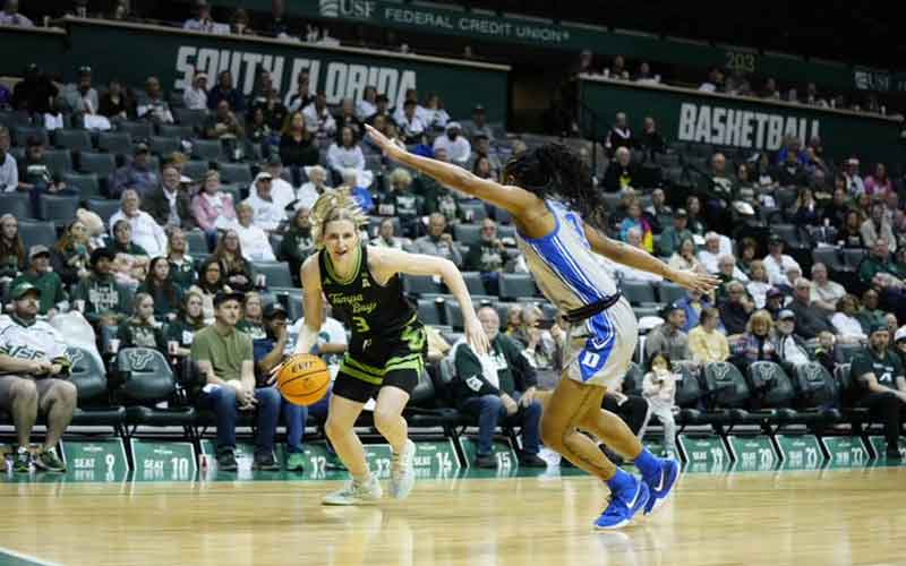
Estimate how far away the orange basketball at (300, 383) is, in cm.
727.7
